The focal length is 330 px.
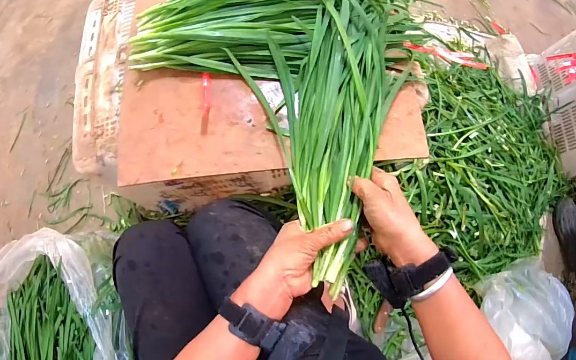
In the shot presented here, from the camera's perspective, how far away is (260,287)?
32.5 cm

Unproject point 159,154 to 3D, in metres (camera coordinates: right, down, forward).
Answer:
(-0.180, -0.037, 0.435)

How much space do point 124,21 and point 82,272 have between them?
449 millimetres

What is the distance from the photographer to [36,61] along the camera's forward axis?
86.2 cm

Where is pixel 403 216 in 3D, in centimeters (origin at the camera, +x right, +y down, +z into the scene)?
(11.9, 3.7, 32.2)

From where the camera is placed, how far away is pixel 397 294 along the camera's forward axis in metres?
0.36

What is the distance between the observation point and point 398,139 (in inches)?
17.32

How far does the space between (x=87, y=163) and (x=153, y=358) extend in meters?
0.29

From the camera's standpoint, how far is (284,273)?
335mm

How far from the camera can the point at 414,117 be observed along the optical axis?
44.9 cm

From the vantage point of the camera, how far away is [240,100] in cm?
45.3

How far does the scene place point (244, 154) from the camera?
0.44 meters

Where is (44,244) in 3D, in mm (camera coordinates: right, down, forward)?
(-464, 112, 489)

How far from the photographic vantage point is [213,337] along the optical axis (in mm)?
296

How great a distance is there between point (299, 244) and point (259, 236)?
3.52 inches
